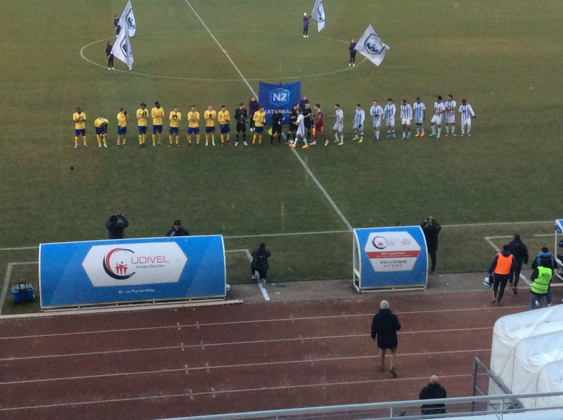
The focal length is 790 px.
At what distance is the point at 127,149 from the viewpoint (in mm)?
26734

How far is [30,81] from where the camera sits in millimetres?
35844

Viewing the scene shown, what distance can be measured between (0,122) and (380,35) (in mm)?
26109

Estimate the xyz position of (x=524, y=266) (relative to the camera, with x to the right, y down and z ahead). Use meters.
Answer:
(5.77, 1.34, 18.70)

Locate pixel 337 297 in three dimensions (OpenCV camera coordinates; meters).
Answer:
(1.22, 1.91, 17.11)

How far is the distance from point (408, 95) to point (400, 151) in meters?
8.00

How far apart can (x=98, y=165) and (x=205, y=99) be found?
29.2 feet

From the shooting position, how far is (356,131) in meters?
28.1

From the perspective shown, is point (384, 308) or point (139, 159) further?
point (139, 159)

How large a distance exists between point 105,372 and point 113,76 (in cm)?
2555

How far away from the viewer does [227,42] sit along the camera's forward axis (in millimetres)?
46031

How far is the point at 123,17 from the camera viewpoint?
34219 millimetres

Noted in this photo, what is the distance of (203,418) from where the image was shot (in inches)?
352

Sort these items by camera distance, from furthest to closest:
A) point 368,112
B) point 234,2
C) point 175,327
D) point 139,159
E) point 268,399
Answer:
point 234,2 > point 368,112 > point 139,159 > point 175,327 > point 268,399

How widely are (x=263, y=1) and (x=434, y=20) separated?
1496 centimetres

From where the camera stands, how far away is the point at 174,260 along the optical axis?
16656 mm

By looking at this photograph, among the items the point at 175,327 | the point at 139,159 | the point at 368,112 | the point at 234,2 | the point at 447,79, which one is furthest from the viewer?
the point at 234,2

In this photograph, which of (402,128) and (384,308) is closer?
(384,308)

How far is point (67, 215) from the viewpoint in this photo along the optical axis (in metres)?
21.5

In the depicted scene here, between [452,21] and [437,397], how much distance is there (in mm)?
45612

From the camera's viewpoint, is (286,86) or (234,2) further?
(234,2)

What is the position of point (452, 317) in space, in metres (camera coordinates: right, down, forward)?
(3.53, 2.23, 16.23)

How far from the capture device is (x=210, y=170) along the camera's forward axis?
25078 mm
